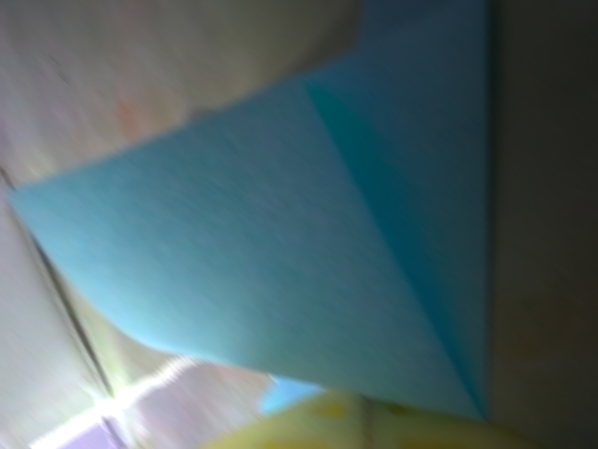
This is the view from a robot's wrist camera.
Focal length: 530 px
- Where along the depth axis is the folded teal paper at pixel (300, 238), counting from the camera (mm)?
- 68 millimetres
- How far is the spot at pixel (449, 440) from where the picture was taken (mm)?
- 71 millimetres
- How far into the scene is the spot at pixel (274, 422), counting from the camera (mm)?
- 77 millimetres
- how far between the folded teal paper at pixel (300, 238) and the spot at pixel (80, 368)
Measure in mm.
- 464 millimetres
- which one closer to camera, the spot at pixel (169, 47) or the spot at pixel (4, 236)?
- the spot at pixel (169, 47)
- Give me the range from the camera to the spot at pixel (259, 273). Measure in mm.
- 73 millimetres
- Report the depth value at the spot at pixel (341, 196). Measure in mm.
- 65 millimetres
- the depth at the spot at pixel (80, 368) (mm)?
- 478 millimetres
